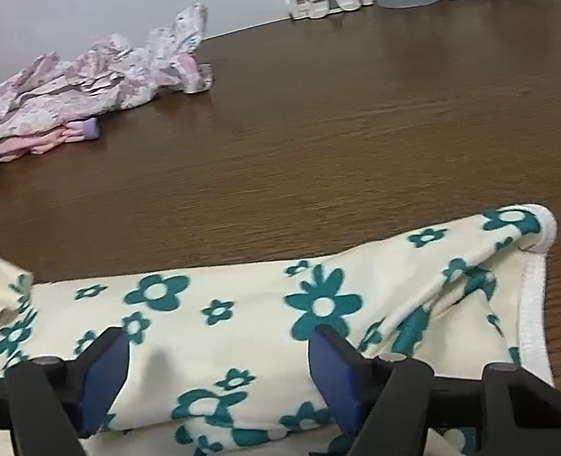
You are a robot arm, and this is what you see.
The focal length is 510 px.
* **the point at (286, 427) distance from lens:** 15.1 centimeters.
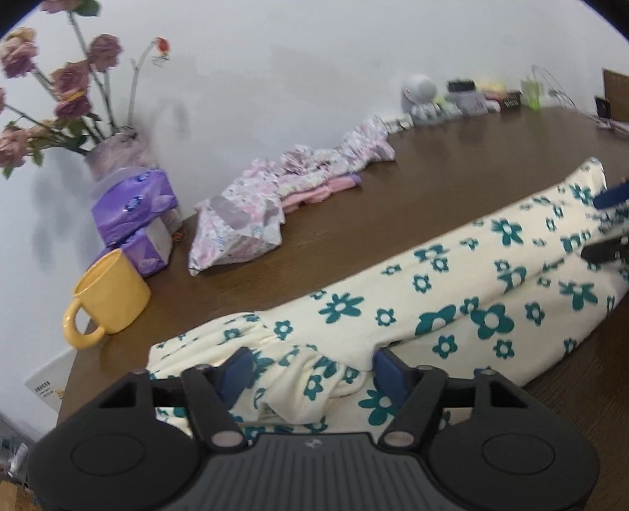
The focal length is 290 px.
* **the point at (520, 325) distance from lens:** 14.5 centimeters.
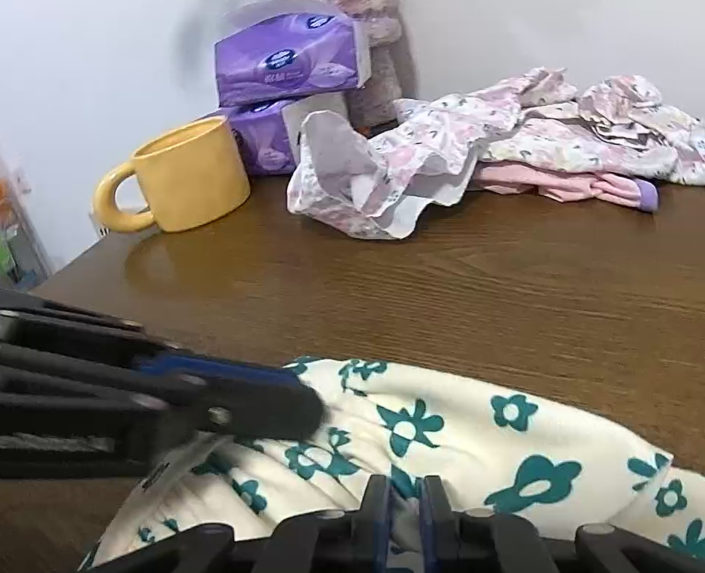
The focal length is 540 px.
* **the point at (270, 448) distance from lens:** 16.7 centimeters.
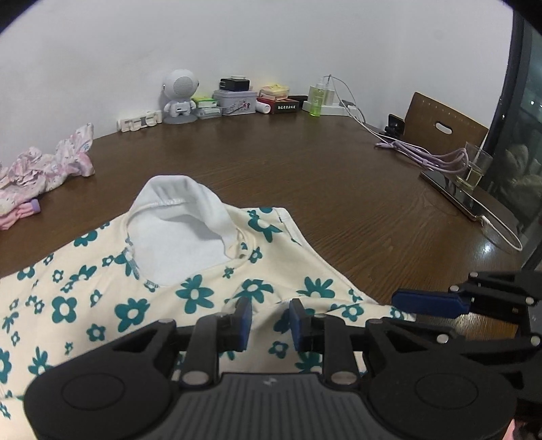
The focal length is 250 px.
* **the point at (236, 60) distance from lens:** 55.2 centimeters.
